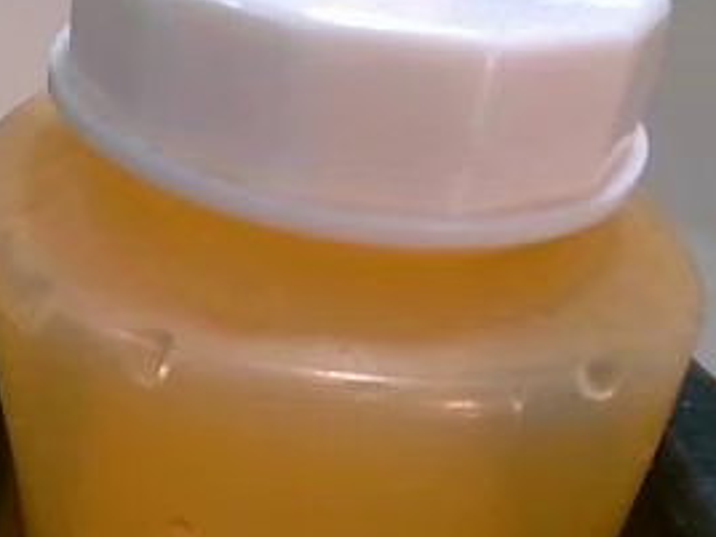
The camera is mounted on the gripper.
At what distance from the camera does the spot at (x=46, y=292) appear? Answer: Around 0.058 m.
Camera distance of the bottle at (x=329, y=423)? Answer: Looks like 0.056 m.
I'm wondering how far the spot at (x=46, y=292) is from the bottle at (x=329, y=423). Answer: I get 0.017 m.
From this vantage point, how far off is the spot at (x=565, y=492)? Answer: 0.063 m from the camera.
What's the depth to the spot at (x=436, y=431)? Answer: About 0.057 m.
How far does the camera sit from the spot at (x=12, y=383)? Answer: It's about 0.061 m away.
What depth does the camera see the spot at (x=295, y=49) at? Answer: Its depth is about 0.054 m.
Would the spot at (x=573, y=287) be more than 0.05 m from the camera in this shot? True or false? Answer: true
